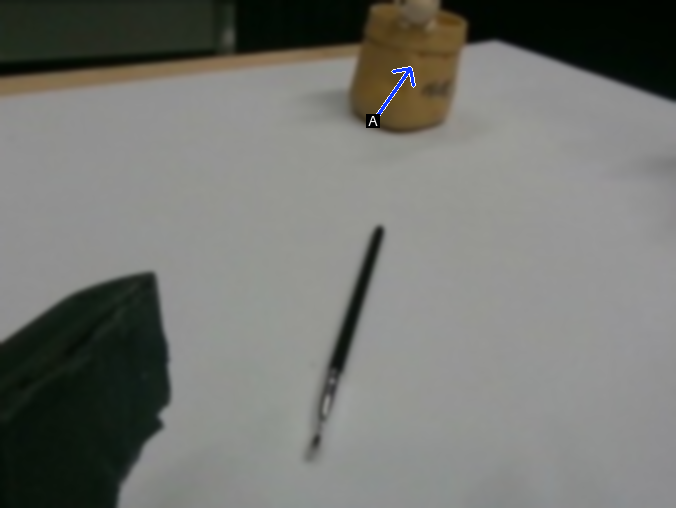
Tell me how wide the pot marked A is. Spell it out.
seven centimetres

